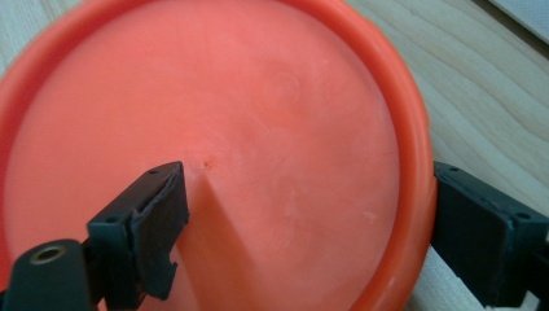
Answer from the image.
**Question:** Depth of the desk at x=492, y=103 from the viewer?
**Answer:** 11.6 centimetres

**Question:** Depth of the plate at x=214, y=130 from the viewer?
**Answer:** 9.8 centimetres

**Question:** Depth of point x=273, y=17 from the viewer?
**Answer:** 10.2 centimetres

